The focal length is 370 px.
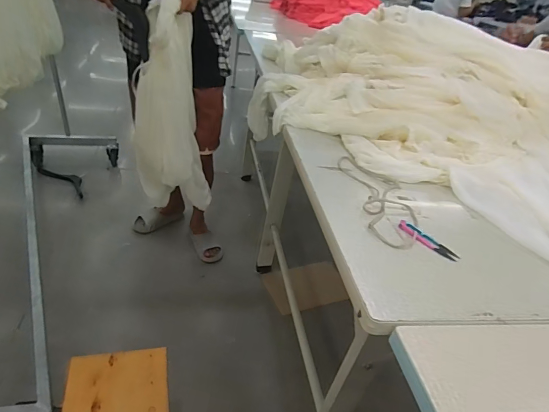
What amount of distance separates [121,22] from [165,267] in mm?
882

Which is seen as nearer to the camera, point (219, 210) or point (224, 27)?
point (224, 27)

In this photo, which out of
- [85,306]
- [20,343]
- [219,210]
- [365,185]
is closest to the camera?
[365,185]

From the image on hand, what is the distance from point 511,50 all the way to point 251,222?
3.688 feet

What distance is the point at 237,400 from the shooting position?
3.483ft

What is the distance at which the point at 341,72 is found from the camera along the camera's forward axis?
1048 mm

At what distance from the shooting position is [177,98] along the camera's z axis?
1092 mm

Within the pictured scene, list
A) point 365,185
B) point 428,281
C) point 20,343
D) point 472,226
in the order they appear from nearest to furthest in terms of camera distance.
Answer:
point 428,281 < point 472,226 < point 365,185 < point 20,343

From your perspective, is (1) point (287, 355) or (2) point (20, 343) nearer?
(2) point (20, 343)

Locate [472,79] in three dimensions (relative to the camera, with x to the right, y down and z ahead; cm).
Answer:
(47.0, -30.0, 94.8)

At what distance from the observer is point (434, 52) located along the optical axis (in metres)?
0.993

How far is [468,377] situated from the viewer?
0.425m

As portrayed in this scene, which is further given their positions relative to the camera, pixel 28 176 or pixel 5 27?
pixel 28 176

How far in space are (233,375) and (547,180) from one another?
0.969m

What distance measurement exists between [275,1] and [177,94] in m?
1.666

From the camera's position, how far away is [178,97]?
3.586 feet

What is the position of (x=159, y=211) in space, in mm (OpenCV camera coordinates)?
(-530, 27, 1637)

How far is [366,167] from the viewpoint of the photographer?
79.7 centimetres

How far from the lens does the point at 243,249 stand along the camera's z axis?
1577 mm

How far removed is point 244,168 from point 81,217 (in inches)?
33.99

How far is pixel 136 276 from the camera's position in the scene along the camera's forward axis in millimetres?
1386

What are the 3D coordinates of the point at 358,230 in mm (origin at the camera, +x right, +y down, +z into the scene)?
(134, 42, 610)

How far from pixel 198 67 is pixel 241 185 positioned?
88.3 cm
